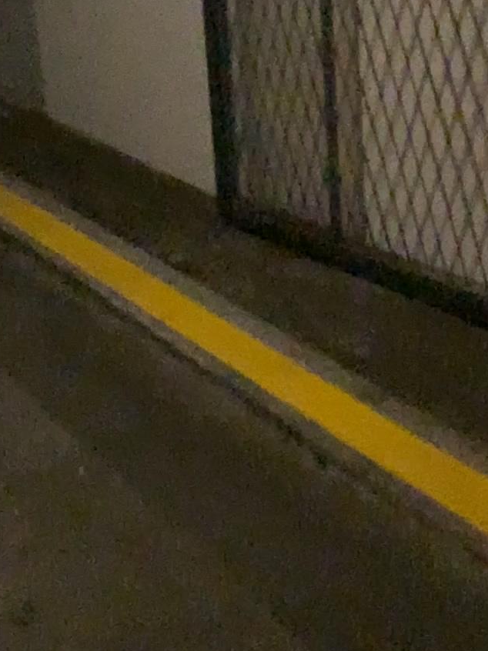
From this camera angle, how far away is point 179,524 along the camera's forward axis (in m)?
2.72

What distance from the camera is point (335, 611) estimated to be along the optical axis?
94.6 inches

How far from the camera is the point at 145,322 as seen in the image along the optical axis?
3700 mm

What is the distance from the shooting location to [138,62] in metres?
4.90

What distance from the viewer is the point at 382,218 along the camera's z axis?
3733 mm

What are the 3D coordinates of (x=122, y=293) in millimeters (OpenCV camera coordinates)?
(-391, -102, 3900)

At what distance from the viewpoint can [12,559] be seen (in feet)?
8.65

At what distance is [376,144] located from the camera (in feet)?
12.1

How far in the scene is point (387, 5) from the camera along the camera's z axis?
3.48m

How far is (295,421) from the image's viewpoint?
3.07 metres
